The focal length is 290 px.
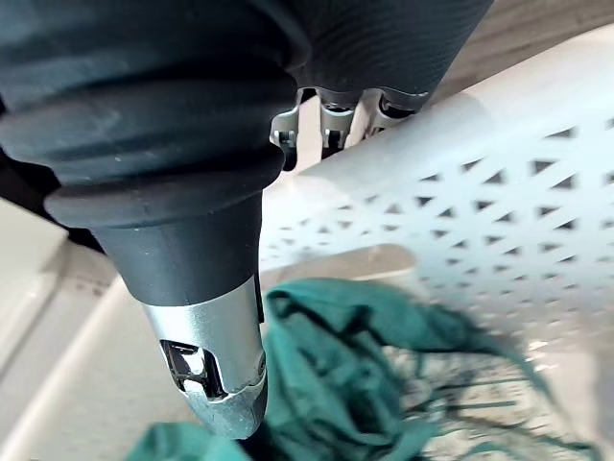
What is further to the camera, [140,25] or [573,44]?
[573,44]

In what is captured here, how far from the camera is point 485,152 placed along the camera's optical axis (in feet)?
0.32

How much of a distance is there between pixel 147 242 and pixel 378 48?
0.225 feet

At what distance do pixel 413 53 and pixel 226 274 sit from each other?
7.1 centimetres

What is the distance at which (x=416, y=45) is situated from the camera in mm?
70

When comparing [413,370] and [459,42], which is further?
[413,370]

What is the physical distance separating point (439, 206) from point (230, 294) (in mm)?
94

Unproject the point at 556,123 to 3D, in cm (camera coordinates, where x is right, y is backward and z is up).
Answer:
(7.7, -8.6, 3.5)

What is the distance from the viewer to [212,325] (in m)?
0.07

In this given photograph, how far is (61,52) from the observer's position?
34 mm

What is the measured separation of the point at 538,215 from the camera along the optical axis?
112 mm

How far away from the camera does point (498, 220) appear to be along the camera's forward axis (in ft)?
0.39

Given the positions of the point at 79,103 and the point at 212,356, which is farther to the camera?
the point at 212,356

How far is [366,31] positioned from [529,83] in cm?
5.8

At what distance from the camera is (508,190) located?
104mm

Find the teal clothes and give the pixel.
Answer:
(364,365)

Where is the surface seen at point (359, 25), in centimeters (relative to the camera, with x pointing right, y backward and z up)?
(1.3, -6.3, 4.7)

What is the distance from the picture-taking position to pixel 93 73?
3.7cm
